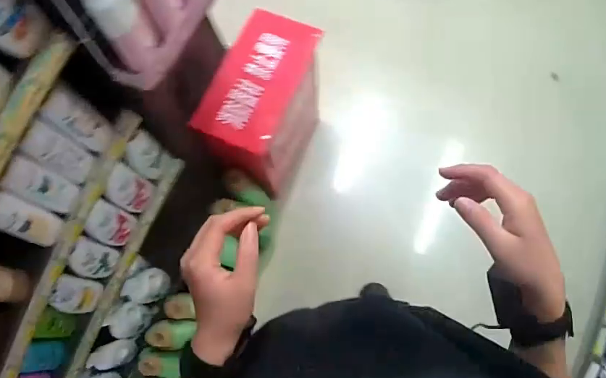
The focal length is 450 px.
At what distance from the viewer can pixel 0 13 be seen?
1.432 ft

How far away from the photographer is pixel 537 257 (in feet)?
1.088

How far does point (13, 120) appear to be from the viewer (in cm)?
52.4

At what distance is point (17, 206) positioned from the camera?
0.618m

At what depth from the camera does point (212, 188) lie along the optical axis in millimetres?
1257

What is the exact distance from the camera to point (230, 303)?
1.186 feet

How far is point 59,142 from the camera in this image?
0.661 m

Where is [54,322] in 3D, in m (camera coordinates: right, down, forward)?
(-0.573, 0.335, 0.896)

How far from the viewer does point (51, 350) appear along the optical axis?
93.1cm

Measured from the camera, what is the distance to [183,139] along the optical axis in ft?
3.599
